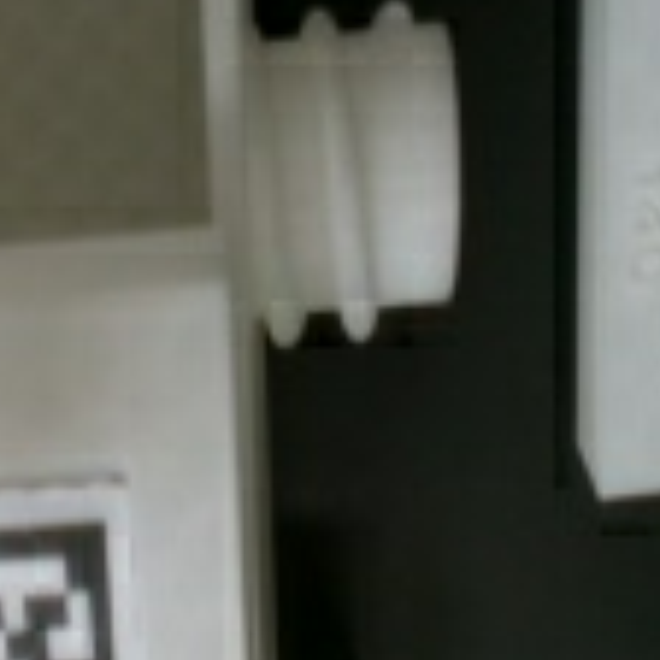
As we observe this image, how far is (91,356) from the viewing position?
0.318ft

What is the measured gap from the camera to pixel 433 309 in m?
0.157

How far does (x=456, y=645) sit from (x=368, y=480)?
24mm

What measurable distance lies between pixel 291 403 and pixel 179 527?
5.8 centimetres

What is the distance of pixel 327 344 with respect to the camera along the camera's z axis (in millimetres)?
157

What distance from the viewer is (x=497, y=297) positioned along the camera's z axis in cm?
15.7

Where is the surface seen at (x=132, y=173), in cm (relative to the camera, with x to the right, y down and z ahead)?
(-3.2, -1.4, 15.0)

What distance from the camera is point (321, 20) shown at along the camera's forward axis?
118mm

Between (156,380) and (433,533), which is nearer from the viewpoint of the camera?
(156,380)

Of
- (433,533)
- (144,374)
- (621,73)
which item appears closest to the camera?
(144,374)

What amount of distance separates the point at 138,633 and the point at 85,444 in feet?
0.047

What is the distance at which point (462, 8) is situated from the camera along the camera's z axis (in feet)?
0.485

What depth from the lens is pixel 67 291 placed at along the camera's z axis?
0.096 m

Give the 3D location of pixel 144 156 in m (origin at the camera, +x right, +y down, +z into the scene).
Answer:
(-0.030, -0.016, 0.149)

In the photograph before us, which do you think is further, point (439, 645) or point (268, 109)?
point (439, 645)

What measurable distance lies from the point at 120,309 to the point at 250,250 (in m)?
0.019

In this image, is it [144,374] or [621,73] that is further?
[621,73]

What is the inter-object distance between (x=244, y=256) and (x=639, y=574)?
0.303ft

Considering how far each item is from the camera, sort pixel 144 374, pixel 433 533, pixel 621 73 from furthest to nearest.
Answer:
pixel 433 533 → pixel 621 73 → pixel 144 374

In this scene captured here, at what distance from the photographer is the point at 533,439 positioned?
0.162 m

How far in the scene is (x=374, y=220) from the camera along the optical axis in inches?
4.45

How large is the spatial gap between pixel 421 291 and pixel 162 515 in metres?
0.037

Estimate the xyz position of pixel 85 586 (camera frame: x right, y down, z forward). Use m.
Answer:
(-0.028, 0.016, 0.103)
